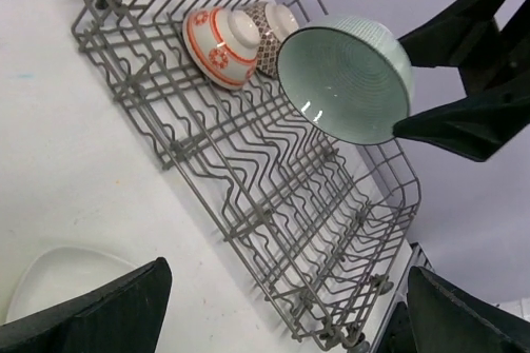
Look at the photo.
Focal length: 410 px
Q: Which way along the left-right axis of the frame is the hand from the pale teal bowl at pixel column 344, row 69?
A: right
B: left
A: B
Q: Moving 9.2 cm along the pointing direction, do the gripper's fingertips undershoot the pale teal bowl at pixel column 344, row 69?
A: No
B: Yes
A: B
